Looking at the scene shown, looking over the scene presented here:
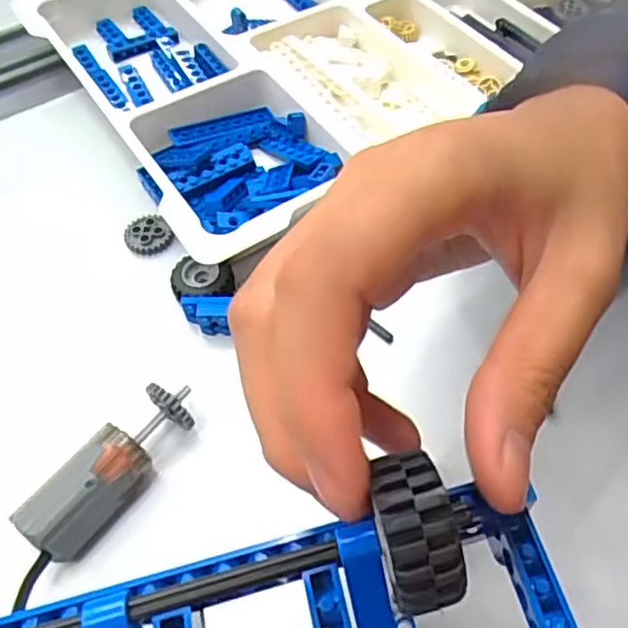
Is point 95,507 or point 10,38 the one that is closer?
point 95,507

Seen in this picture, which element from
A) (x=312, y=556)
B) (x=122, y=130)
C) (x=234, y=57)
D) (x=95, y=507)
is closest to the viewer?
(x=312, y=556)

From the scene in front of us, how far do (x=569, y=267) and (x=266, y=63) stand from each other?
28.2 centimetres

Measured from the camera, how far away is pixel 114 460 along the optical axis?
0.260 m

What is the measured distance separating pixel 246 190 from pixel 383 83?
0.129 meters

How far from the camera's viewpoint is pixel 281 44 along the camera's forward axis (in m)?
0.390

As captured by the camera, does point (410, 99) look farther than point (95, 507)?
Yes

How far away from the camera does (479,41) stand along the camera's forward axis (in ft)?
1.278

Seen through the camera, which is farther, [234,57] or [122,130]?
[234,57]

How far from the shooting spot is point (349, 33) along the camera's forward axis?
16.48 inches

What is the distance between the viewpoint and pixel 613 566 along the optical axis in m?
0.248

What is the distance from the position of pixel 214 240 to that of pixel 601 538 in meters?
0.209

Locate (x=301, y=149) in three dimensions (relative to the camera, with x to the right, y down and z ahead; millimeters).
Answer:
(-7, -93, 358)

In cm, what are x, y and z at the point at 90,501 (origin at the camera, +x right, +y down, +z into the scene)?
(-8.2, 6.9, 25.4)

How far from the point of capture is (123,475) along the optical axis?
26.1cm

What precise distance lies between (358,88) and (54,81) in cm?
18.7

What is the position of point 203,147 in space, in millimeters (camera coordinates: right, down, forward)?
(-62, -95, 363)

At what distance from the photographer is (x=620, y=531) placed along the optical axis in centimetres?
25.4

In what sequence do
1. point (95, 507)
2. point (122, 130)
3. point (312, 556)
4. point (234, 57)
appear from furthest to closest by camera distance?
point (234, 57)
point (122, 130)
point (95, 507)
point (312, 556)

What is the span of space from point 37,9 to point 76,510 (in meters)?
0.324

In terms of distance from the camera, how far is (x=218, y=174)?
1.154 ft

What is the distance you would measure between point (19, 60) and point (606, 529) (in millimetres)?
417

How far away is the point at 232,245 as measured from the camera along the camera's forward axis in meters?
0.307
